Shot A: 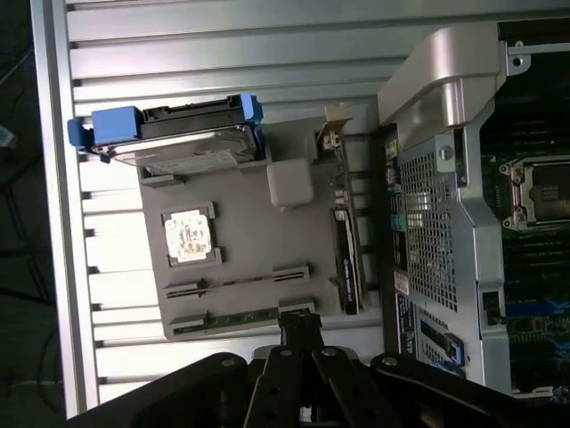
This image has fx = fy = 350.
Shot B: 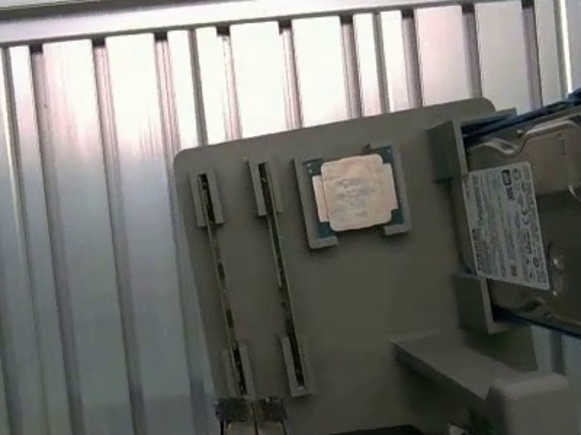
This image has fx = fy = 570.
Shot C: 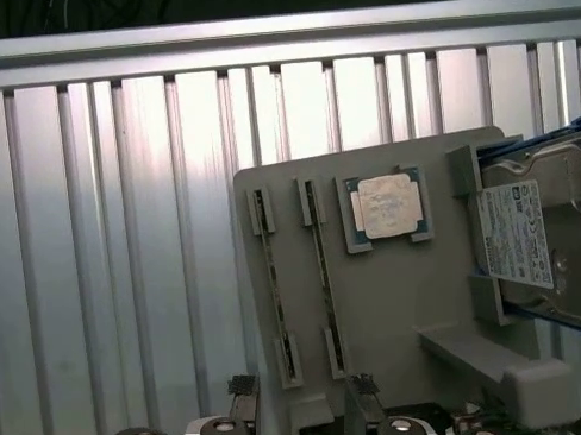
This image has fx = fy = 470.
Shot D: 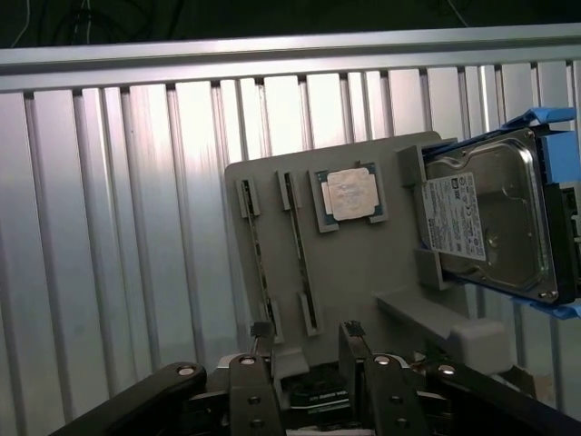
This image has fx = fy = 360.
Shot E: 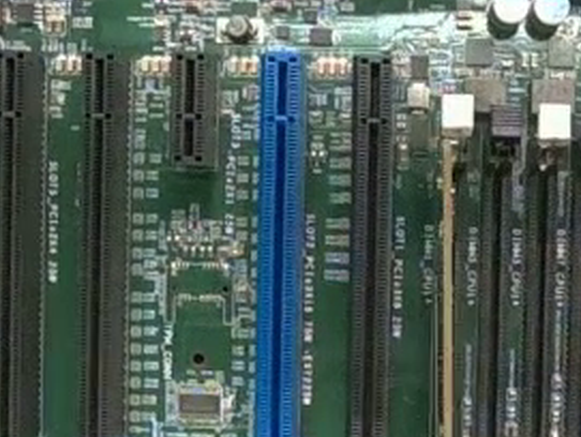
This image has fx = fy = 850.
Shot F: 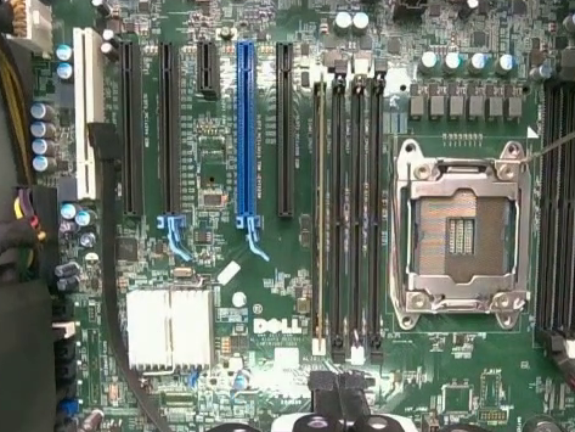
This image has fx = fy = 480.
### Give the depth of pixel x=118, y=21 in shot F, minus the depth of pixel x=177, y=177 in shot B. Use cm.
-9.2 centimeters.

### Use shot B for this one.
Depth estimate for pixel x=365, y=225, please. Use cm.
About 35.6 centimeters.

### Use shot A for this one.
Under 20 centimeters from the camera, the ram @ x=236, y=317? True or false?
False.

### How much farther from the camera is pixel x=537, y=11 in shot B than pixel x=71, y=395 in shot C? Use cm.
5.6 centimeters.

